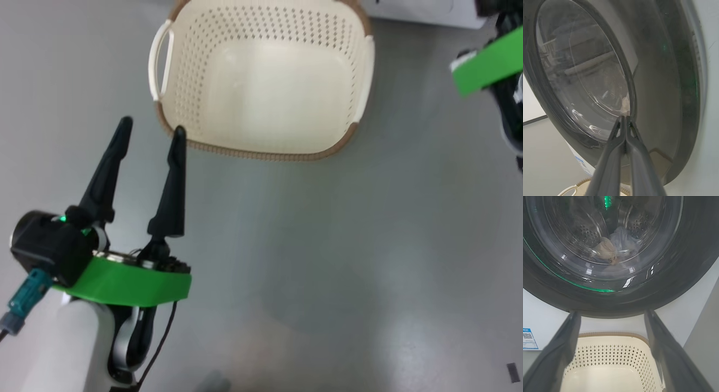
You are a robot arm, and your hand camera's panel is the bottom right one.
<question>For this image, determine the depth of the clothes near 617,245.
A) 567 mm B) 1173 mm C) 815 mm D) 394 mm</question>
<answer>D</answer>
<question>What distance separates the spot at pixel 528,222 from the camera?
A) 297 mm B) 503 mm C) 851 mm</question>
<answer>A</answer>
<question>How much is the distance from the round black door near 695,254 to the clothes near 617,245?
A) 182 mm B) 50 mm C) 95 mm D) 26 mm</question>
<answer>A</answer>
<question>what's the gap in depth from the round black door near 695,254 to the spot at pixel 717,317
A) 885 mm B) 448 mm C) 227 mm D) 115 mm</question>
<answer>B</answer>
